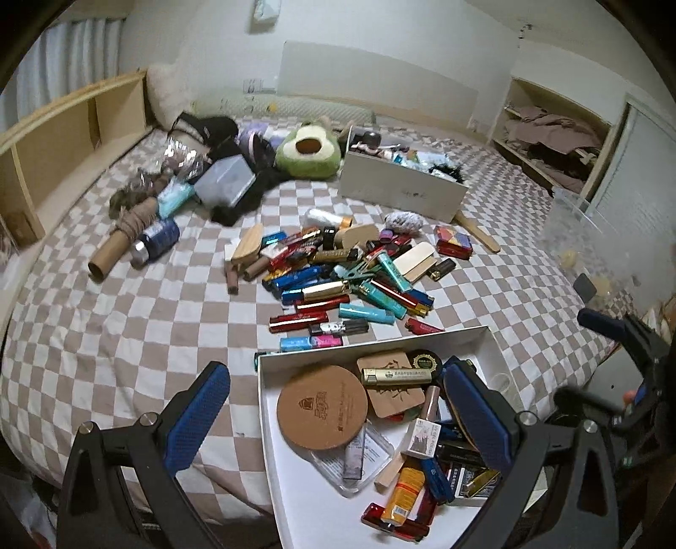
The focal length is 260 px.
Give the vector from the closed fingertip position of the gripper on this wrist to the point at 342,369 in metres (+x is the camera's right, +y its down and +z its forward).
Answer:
(0.007, 0.051, 0.139)

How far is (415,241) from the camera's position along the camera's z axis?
1.686 feet

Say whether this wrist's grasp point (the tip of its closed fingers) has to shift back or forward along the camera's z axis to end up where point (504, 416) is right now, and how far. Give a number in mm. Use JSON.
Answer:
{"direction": "back", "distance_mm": 66}

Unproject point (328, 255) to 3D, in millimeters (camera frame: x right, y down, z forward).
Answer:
(-12, -53, 407)

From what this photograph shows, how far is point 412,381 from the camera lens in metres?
0.265

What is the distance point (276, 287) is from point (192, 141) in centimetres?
50.6

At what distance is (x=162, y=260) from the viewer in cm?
36.2

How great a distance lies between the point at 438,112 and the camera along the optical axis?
1.181 meters

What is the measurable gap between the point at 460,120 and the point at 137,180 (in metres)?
1.670

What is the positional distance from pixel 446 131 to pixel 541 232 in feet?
3.120

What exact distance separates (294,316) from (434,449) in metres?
0.239

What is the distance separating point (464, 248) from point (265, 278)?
0.410 metres

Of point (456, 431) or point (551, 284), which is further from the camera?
point (551, 284)

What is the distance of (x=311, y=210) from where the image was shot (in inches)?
18.11

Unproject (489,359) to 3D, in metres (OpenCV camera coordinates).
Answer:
(0.221, 0.100, 0.316)

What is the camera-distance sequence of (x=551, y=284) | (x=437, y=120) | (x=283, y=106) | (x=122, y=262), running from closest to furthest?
1. (x=122, y=262)
2. (x=551, y=284)
3. (x=283, y=106)
4. (x=437, y=120)

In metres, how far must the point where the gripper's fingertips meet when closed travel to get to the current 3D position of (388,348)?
0.175

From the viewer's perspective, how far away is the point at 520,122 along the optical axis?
3.400 feet

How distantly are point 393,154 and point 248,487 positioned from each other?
2.520 ft

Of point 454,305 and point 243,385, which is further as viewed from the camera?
point 454,305

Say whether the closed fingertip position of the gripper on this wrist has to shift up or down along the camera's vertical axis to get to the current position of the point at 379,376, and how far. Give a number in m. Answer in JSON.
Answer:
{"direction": "down", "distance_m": 0.056}

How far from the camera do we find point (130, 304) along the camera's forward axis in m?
0.289

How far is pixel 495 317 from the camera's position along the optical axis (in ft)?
1.327

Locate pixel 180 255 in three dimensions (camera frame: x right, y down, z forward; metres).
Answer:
(-0.263, -0.057, 0.381)

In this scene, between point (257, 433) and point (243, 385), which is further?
point (243, 385)

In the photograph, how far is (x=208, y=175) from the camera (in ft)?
1.454

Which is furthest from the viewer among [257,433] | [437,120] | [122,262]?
[437,120]
